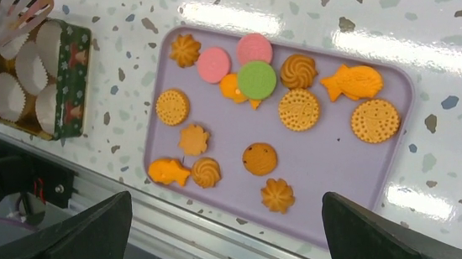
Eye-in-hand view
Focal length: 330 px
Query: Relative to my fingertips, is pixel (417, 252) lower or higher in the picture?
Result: Lower
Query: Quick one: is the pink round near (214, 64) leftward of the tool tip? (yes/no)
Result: Yes
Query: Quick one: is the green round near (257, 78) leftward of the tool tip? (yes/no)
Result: No
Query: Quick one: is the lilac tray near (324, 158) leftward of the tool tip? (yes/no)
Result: No
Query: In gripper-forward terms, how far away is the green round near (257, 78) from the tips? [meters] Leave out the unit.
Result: 0.23
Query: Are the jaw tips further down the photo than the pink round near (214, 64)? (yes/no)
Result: Yes
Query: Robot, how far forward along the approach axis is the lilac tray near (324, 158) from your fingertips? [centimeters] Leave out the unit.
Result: 16
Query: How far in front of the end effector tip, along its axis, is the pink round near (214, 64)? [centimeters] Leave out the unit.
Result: 27
